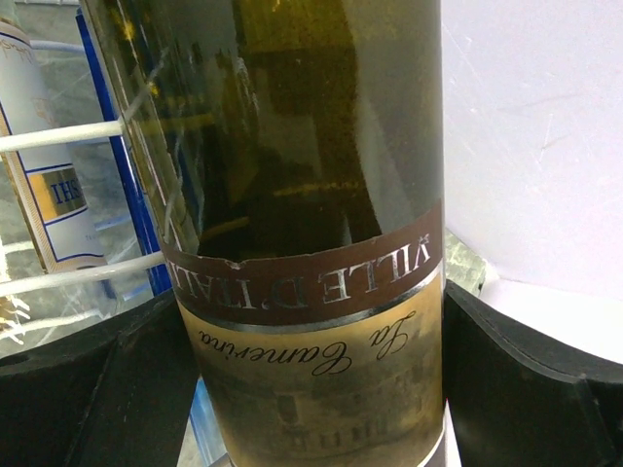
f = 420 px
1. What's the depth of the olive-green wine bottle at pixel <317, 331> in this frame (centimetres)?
The olive-green wine bottle at pixel <317, 331> sits about 8.0 cm away.
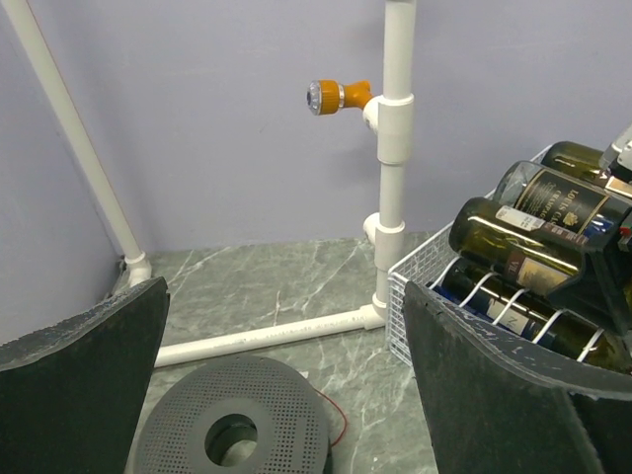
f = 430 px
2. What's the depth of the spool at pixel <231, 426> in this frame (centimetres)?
The spool at pixel <231, 426> sits about 46.0 cm away.
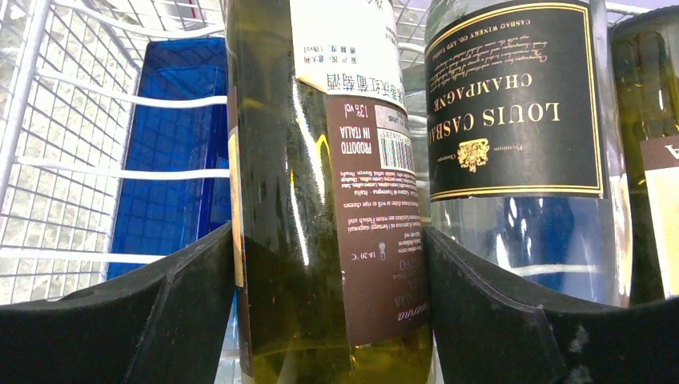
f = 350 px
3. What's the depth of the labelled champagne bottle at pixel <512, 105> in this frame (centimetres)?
The labelled champagne bottle at pixel <512, 105> sits about 13.7 cm away.
